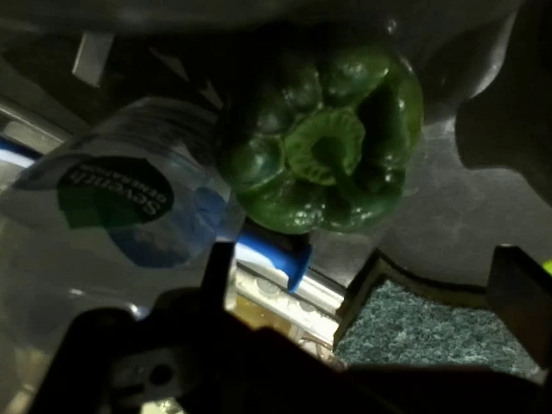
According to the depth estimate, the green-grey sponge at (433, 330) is 0.282 meters from the camera.
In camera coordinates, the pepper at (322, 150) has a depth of 0.172 meters.
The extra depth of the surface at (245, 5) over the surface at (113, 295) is 0.090 meters.
